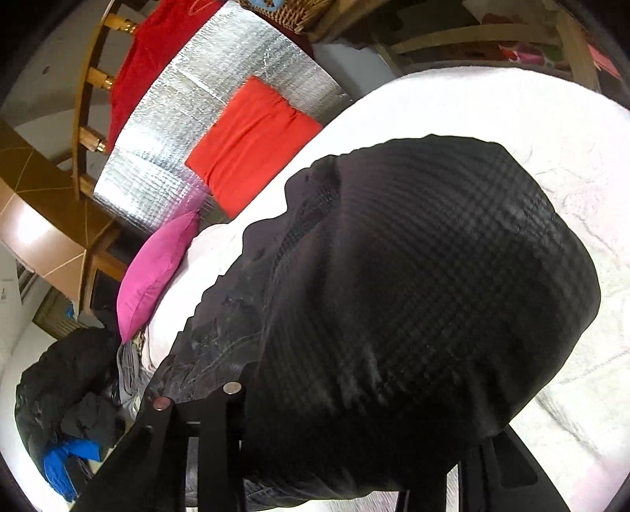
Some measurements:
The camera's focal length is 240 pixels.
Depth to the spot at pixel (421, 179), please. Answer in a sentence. The range from the camera to the spot at pixel (421, 179) is 8.3 cm.
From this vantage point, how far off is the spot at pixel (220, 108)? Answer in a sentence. Relative to the camera, the spot at pixel (220, 108) sits at a depth of 66.0 cm.
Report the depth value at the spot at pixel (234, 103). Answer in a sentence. Looking through the camera, the spot at pixel (234, 103) is about 63.0 cm away.
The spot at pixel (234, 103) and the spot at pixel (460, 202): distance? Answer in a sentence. The actual distance between the spot at pixel (234, 103) and the spot at pixel (460, 202) is close to 86.2 cm.
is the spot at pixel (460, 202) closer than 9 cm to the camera yes
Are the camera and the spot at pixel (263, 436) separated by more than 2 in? yes
